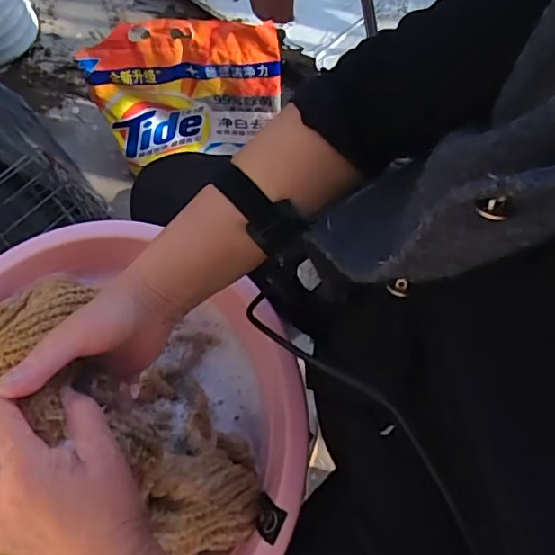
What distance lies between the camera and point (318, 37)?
1204 millimetres

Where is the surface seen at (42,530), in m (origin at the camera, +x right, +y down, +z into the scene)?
(-0.130, 0.133, 0.323)

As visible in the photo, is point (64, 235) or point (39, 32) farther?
point (39, 32)

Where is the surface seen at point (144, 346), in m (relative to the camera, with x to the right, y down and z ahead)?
(-0.098, 0.046, 0.407)

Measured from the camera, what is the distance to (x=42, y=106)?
1.180 meters

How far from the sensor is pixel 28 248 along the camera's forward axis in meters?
0.521

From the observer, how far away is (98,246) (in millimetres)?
539

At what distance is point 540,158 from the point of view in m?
0.229

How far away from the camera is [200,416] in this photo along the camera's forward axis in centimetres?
52.7

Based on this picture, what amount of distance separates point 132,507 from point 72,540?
0.036 meters

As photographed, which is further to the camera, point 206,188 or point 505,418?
point 206,188

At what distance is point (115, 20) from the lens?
1242mm

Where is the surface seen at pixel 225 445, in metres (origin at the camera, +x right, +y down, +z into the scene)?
(-0.052, 0.146, 0.546)

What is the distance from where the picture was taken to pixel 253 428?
576 mm

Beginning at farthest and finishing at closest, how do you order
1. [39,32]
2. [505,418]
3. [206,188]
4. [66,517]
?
1. [39,32]
2. [206,188]
3. [66,517]
4. [505,418]

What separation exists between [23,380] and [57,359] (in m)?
0.023

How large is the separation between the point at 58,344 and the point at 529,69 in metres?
0.305

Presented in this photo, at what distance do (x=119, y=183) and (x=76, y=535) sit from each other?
0.917 metres

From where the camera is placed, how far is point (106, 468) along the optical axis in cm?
34.4

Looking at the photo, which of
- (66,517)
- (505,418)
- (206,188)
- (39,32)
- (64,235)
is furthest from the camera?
(39,32)

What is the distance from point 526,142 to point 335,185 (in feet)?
0.552

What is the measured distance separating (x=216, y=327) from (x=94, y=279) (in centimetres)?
13.8
